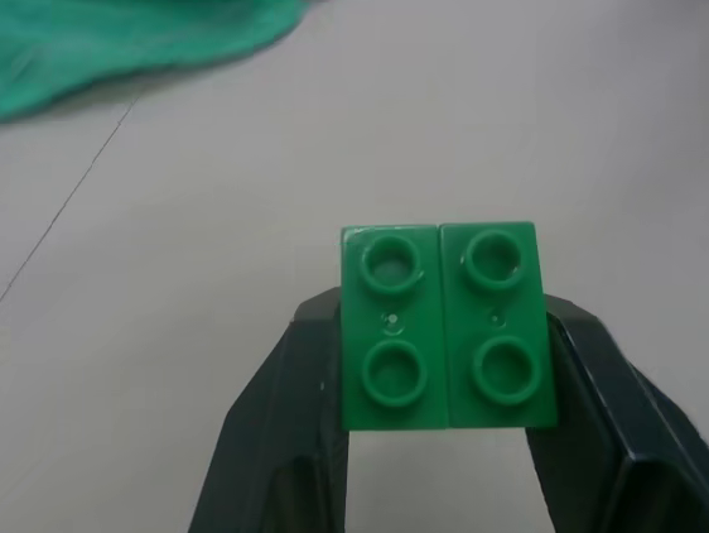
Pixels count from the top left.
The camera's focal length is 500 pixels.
Comparing the spot at pixel [266, 25] and the spot at pixel [546, 345], the smaller distance from the camera belongs to the spot at pixel [546, 345].
Straight-line distance, the spot at pixel [525, 283] to the spot at pixel [416, 263]: 2 centimetres.
The estimated distance from the spot at pixel [570, 360] to the green cube at [452, 326] is 2 centimetres.
Measured in 3D, the distance from the spot at pixel [546, 345] to the spot at pixel [266, 25] is 22 centimetres.
As far as I can tell, the green cube at [452, 326] is 8 centimetres from the camera.
